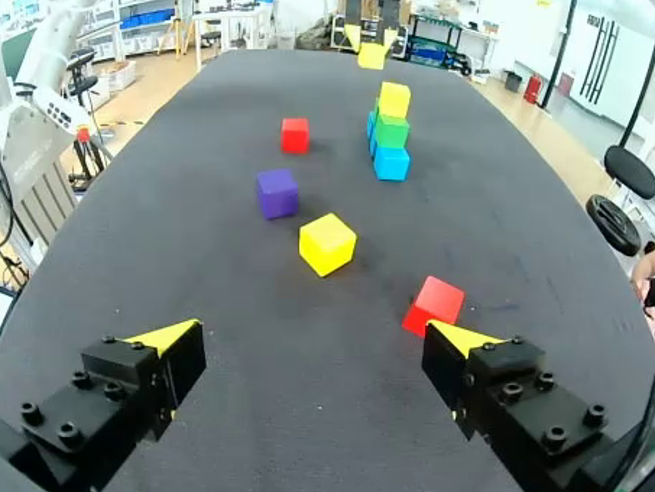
estimated depth of the point at x=454, y=298	19 cm
estimated depth of the point at x=391, y=290	23 cm
estimated depth of the point at x=427, y=45	318 cm
